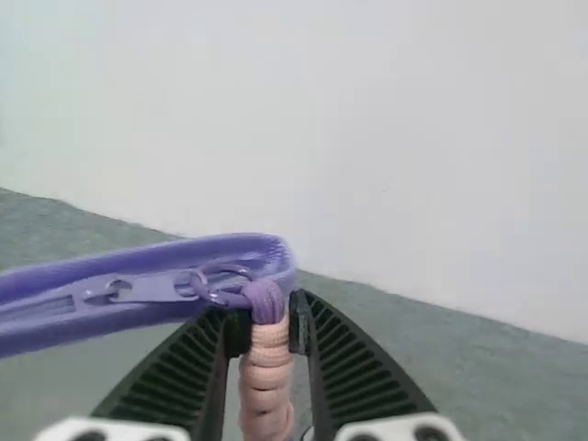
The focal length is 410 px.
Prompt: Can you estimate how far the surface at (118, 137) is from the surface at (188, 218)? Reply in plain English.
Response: The surface at (188, 218) and the surface at (118, 137) are 12.6 cm apart.

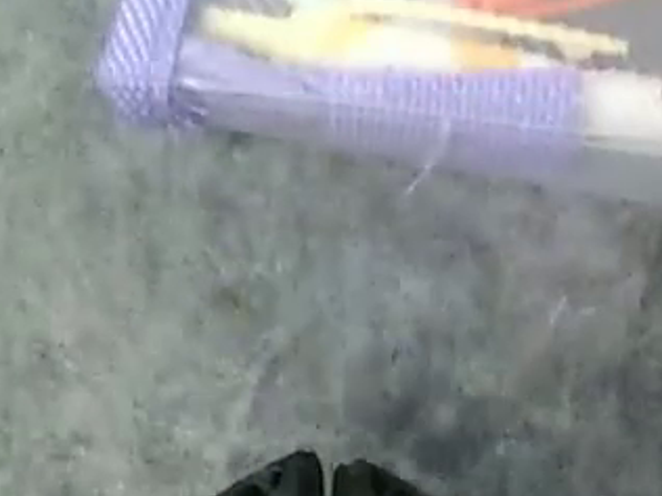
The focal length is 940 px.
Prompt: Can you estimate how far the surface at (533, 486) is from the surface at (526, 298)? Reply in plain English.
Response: The surface at (526, 298) and the surface at (533, 486) are 3.0 cm apart.

